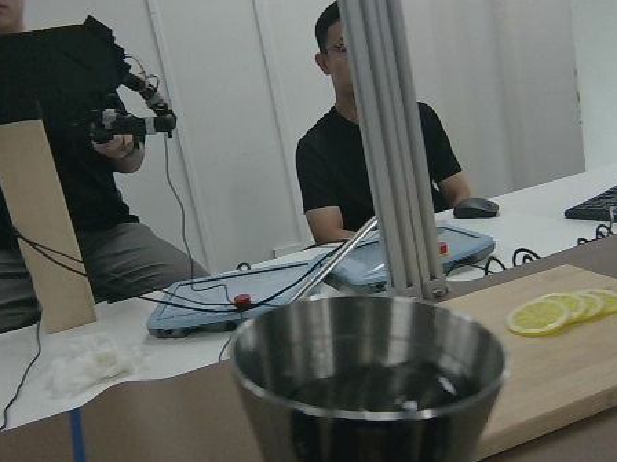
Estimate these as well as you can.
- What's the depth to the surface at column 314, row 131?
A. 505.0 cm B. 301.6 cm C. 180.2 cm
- C.
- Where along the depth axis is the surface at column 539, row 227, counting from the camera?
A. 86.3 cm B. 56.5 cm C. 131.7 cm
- C.
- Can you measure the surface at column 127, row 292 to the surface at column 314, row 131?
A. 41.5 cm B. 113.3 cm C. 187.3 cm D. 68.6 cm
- D.
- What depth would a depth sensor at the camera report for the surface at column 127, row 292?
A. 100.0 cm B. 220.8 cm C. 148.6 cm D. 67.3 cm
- C.
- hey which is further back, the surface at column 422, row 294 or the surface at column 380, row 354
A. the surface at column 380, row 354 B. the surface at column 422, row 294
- B.
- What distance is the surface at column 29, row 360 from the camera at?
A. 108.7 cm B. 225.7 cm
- A.
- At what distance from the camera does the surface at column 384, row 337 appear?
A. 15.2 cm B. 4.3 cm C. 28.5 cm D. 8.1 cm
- A.
